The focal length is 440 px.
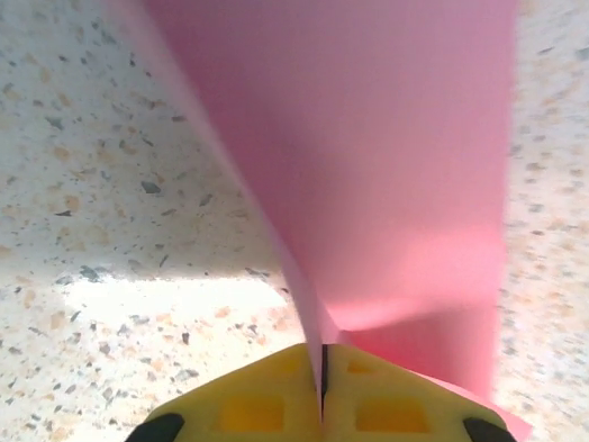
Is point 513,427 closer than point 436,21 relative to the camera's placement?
No

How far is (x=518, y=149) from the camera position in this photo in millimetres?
116

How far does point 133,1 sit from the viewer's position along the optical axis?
8.9 cm

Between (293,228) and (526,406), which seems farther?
(526,406)

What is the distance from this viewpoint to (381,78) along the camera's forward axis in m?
0.103

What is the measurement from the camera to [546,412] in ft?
0.515

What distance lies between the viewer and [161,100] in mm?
96

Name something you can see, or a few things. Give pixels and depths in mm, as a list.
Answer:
- plane (384, 106): 106 mm

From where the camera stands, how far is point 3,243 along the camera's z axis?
0.335 feet

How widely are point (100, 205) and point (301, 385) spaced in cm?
6.3

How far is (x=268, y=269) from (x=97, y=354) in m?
0.049

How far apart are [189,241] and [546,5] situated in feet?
0.347

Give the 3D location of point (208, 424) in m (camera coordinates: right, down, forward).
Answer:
(-0.012, 0.028, 0.062)

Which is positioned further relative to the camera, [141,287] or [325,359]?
[141,287]

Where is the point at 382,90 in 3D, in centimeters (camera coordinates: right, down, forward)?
(2.1, -3.2, 10.4)

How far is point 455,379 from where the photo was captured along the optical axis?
5.60 inches

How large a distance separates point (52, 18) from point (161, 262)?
0.188 ft

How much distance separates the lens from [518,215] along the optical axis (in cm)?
12.3
